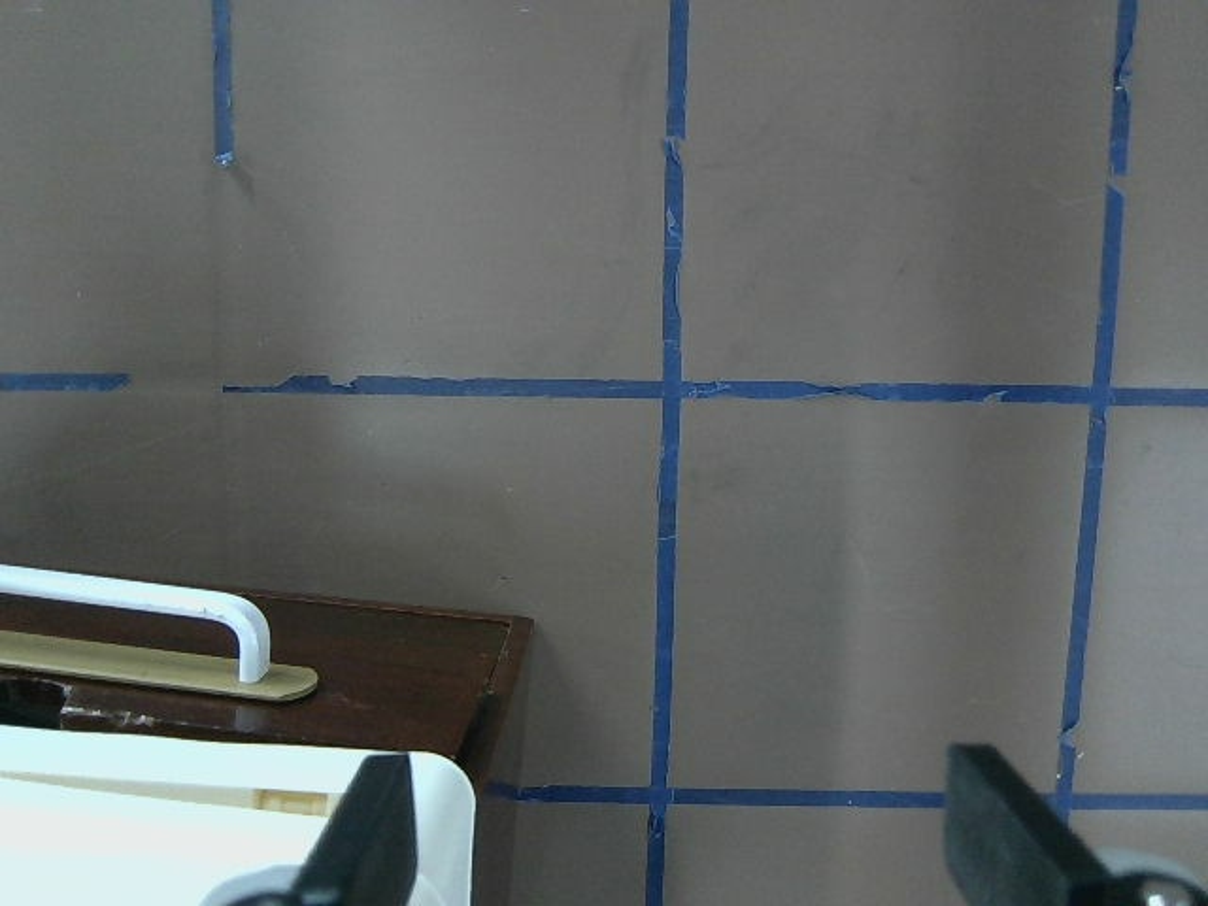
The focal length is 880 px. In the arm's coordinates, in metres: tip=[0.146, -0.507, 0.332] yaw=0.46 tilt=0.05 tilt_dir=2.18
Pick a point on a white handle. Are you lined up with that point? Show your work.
White handle: pixel (223, 608)
Going straight down, the gripper lands at: (636, 520)
Offset right in the picture ≈ -0.161 m
Offset up in the picture ≈ -0.009 m
Picture right, in the arm's axes = (cos(yaw), sin(yaw)) = (cos(0.46), sin(0.46)) = (0.896, 0.444)
Picture up, in the arm's axes = (-sin(yaw), cos(yaw)) = (-0.444, 0.896)
Move = offset right · picture right + offset up · picture up = -0.161 · (0.896, 0.444) + (-0.009) · (-0.444, 0.896) = (-0.140, -0.080) m
Target = tip + move = (0.146, -0.507) + (-0.140, -0.080) = (0.006, -0.587) m
Distance to move = √((-0.140)² + (-0.080)²) = 0.161 m
Lined up (within 0.02 m)? 0.161 ≥ 0.02, so no
